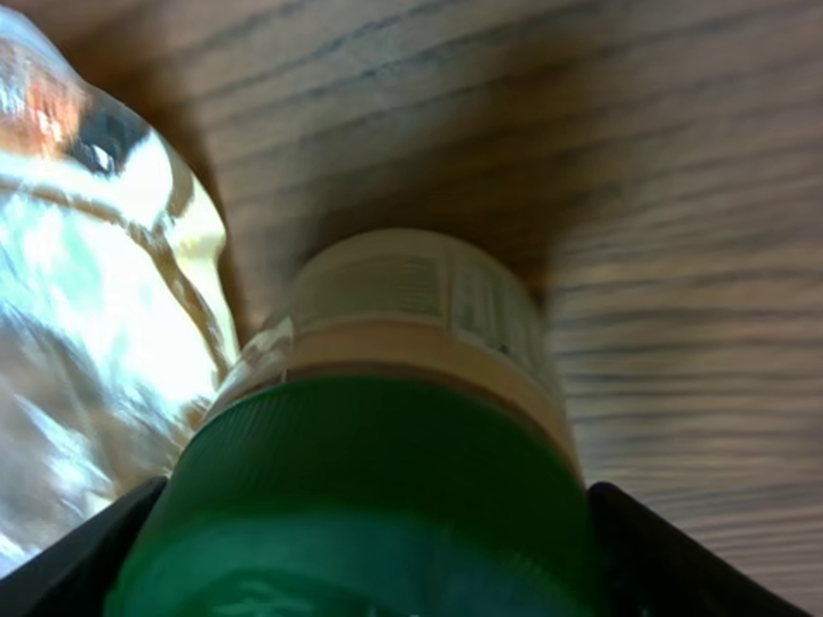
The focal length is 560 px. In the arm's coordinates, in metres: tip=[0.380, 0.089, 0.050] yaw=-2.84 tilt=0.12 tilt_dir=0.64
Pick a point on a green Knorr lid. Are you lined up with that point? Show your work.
Green Knorr lid: pixel (368, 498)
Spot straight below the gripper: (422, 340)
Offset right in the image ≈ 0.000 m
Offset up in the image ≈ 0.028 m, ignoring height (the point only appears below the landing spot because of the viewpoint)
Image right, in the arm's axes = (cos(yaw), sin(yaw)) = (cos(-2.84), sin(-2.84)) = (-0.955, -0.297)
Image up, in the arm's axes = (-sin(yaw), cos(yaw)) = (0.297, -0.955)
Move = offset right × image right + offset up × image up = 0.000 × (-0.955, -0.297) + 0.028 × (0.297, -0.955) = (0.008, -0.027) m
New position = tip + move = (0.380, 0.089) + (0.008, -0.027) = (0.388, 0.062) m
Distance to move = √(0.008² + (-0.027)²) = 0.028 m
Lined up (within 0.02 m)? 0.028 ≥ 0.02, so no
